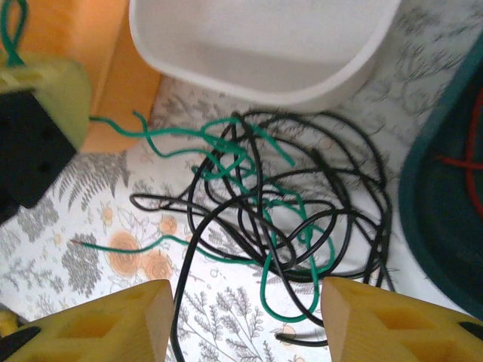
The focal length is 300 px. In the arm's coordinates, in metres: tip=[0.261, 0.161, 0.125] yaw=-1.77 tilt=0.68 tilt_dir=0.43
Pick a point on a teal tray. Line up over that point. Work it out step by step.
Teal tray: pixel (441, 222)
Spot straight below the gripper: (309, 254)
Gap right in the image ≈ 0.070 m
Gap up in the image ≈ 0.016 m
Image right, in the arm's axes = (cos(yaw), sin(yaw)) = (cos(-1.77), sin(-1.77)) = (-0.198, -0.980)
Image up, in the arm's axes = (-sin(yaw), cos(yaw)) = (0.980, -0.198)
Move = gap right × image right + gap up × image up = 0.070 × (-0.198, -0.980) + 0.016 × (0.980, -0.198) = (0.002, -0.072) m
Goal = tip + move = (0.261, 0.161) + (0.002, -0.072) = (0.263, 0.089) m
Distance to move = √(0.002² + (-0.072)²) = 0.072 m
Lined up to begin with (within 0.02 m)? 0.072 ≥ 0.02, so no
